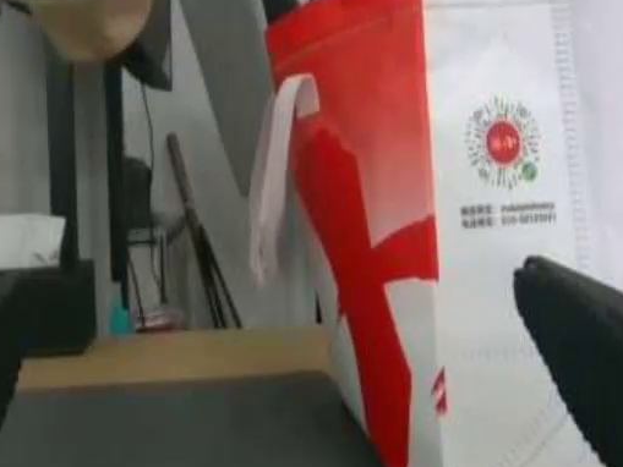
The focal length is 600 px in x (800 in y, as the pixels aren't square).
How far into the scene is the bag at (579, 232), counting from the camera? Reply in plain English.
Along the camera's viewing axis, the bag at (579, 232) is 0.369 m out.
How far into the scene is the point at (591, 56), counting from the camera? Reply in plain English.
Along the camera's viewing axis, the point at (591, 56) is 0.378 m out.
How far into the scene is the point at (141, 383), counting from the camera? Reply in plain English.
Along the camera's viewing axis, the point at (141, 383) is 0.682 m out.
How far into the scene is the point at (440, 396), counting from the camera? Reply in plain English.
Along the camera's viewing axis, the point at (440, 396) is 0.366 m out.
How far into the scene is the point at (394, 109), counting from the camera? Reply in plain English.
Along the camera's viewing axis, the point at (394, 109) is 0.381 m out.
How far into the scene is the point at (474, 86), counting from the camera? Reply in plain English.
Along the camera's viewing axis, the point at (474, 86) is 0.373 m out.
Which lies at a shorter distance from the camera: the point at (381, 247) or the point at (108, 307)? Reply in plain English.
Of the two, the point at (381, 247) and the point at (108, 307), the one nearest the camera is the point at (381, 247).
Based on this photo, what's the distance between the point at (440, 396) and the bag at (579, 232)? Reply in plain English.
The segment joining the point at (440, 396) and the bag at (579, 232) has a length of 0.107 m.
